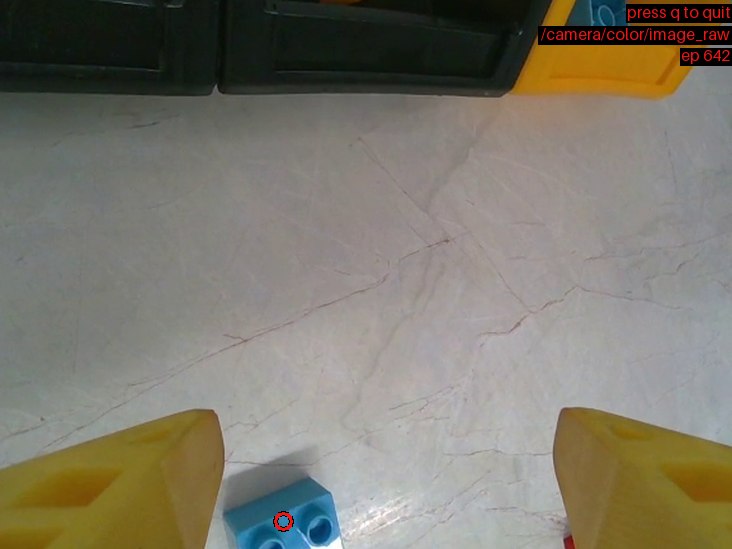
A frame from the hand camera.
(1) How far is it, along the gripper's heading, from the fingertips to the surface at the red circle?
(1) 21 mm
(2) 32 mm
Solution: 2
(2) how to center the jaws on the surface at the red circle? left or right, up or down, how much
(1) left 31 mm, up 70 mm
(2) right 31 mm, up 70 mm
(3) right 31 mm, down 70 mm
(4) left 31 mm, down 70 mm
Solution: 4
